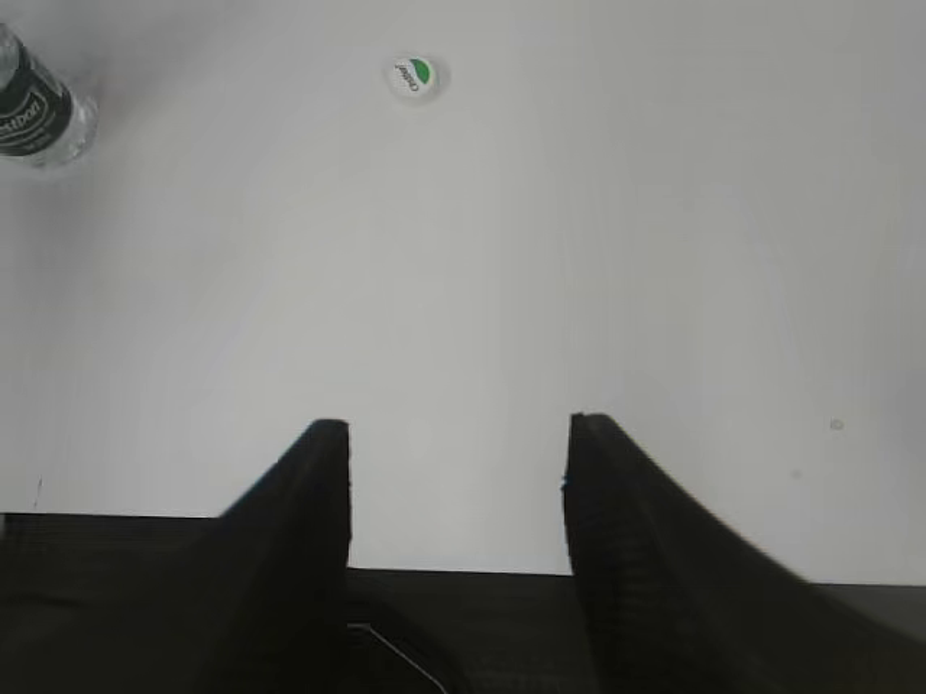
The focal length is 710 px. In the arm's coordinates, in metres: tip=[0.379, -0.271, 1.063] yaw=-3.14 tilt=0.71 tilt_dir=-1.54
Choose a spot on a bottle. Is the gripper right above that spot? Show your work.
Bottle: pixel (47, 116)
Going straight down, the gripper lands at: (464, 508)
Gap right in the picture ≈ -0.242 m
Gap up in the picture ≈ 0.223 m
Picture right, in the arm's axes = (cos(yaw), sin(yaw)) = (cos(-3.14), sin(-3.14)) = (-1.000, -0.002)
Picture up, in the arm's axes = (-sin(yaw), cos(yaw)) = (0.002, -1.000)
Move = gap right × picture right + gap up × picture up = -0.242 × (-1.000, -0.002) + 0.223 × (0.002, -1.000) = (0.242, -0.223) m
Target = tip + move = (0.379, -0.271) + (0.242, -0.223) = (0.621, -0.494) m
Distance to move = √(0.242² + (-0.223)²) = 0.329 m
Lined up (within 0.02 m)? 0.329 ≥ 0.02, so no
